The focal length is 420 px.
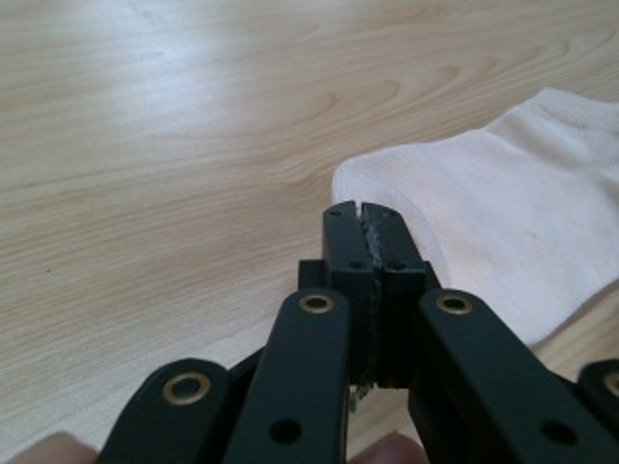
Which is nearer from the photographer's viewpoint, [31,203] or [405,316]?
[405,316]

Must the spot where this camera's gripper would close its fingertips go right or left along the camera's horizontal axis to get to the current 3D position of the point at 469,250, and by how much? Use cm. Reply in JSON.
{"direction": "right", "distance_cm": 5.1}

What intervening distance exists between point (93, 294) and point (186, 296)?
0.031 m

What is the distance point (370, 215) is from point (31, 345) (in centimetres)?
11.4

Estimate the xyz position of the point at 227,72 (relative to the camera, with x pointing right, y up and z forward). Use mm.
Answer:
(-44, 85, 225)

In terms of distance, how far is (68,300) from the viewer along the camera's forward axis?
0.143m

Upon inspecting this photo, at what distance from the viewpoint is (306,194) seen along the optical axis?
18.7 cm

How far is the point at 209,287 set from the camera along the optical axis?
0.155 meters

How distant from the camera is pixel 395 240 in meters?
0.094

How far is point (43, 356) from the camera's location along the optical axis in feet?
0.433

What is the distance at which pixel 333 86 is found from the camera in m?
0.234

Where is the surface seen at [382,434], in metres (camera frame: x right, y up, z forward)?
(0.023, -0.064, 0.133)

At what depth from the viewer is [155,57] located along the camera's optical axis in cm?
22.1

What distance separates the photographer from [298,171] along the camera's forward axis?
19.4 cm

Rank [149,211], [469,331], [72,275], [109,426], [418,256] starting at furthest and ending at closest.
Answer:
[149,211] > [72,275] > [109,426] > [418,256] > [469,331]

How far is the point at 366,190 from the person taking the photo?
13.5 centimetres

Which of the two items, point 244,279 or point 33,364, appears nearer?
point 33,364

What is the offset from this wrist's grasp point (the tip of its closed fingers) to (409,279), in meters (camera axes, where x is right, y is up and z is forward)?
(0.008, -0.002, -0.031)

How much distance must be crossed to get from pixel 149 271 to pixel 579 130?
0.641ft

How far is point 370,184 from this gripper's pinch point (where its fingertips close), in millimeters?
36

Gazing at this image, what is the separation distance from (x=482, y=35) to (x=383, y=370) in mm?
293

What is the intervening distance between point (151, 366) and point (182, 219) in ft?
0.192

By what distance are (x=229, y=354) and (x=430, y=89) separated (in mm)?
193

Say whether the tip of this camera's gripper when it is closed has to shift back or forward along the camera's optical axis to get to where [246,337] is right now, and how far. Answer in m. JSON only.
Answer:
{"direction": "forward", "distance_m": 0.033}

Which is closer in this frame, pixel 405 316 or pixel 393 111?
pixel 405 316

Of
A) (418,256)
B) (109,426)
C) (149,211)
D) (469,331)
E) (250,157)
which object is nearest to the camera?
(469,331)

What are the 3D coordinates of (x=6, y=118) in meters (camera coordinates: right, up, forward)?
(-0.130, 0.049, 0.181)
